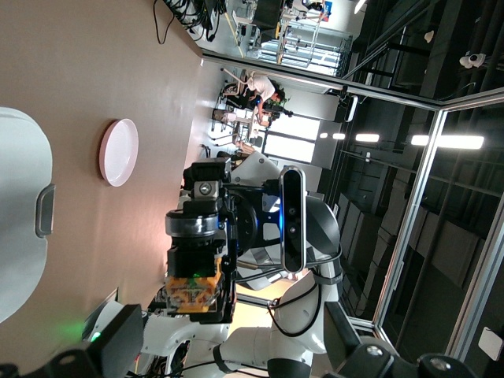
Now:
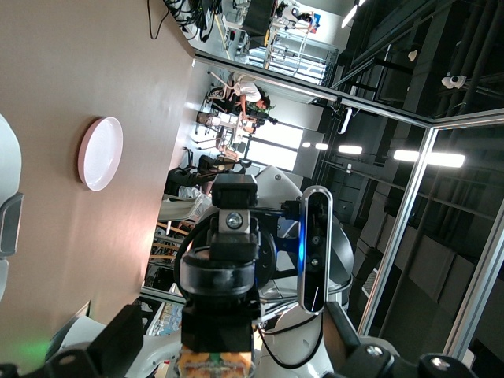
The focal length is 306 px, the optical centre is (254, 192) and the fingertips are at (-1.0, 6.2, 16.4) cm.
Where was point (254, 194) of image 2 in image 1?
[223, 169]
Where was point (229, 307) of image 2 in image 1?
[199, 246]
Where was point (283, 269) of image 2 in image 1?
[269, 239]
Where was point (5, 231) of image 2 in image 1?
[43, 213]
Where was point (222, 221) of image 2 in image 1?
[196, 189]
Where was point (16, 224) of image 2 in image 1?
[51, 210]
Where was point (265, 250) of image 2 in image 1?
[247, 219]
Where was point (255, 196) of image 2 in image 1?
[224, 171]
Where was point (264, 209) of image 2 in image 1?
[246, 186]
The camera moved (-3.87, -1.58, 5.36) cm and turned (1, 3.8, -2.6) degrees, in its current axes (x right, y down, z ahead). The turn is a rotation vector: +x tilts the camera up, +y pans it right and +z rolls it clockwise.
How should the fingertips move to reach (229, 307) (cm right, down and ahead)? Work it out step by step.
Match in image 1: (199, 246)
Lens distortion: small
Without the rotation = (199, 246) rotated by (-1, -3.8, 2.6) degrees = (175, 249)
Parallax in y = 249 - 307 = -58 px
Pixels from centre = 249 - 192 = 57 px
Depth = (focal length · move down - pixels from centre · move ahead) / parallax = (306 · (-1.58) - 57 · 5.36) / (-58) = (-483.48 - 305.52) / (-58) = -789 / (-58) = 13.6 cm
Right of the camera = (x - centre x) · depth / focal length = (229 - 254) · 13.6 / 306 = -1.1 cm
Down from the camera = (y - centre y) · depth / focal length = (307 - 192) · 13.6 / 306 = 5.1 cm
From the fingertips = (right, down, depth) - fingertips = (-1.1, 5.1, 13.6) - (-1.0, 6.2, 16.4) = (-0.1, -1.1, -2.8) cm
Between the fingers? maybe
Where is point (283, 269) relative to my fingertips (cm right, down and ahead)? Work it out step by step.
Match in image 1: (269, 239)
Lens distortion: small
Without the rotation = (269, 239) rotated by (-1, -3.8, 2.6) degrees = (246, 245)
Parallax in x = 246 - 283 = -37 px
Pixels from centre = 246 - 254 = -8 px
Depth = (focal length · move right - pixels from centre · move ahead) / parallax = (306 · (-3.87) - (-8) · 5.36) / (-37) = (-1184.22 - (-42.88)) / (-37) = -1141.34 / (-37) = 30.8 cm
Right of the camera = (x - centre x) · depth / focal length = (283 - 254) · 30.8 / 306 = 2.9 cm
Down from the camera = (y - centre y) · depth / focal length = (269 - 192) · 30.8 / 306 = 7.8 cm
From the fingertips = (right, down, depth) - fingertips = (2.9, 7.8, 30.8) - (-1.0, 6.2, 16.4) = (3.9, 1.6, 14.4) cm
Between the fingers? no
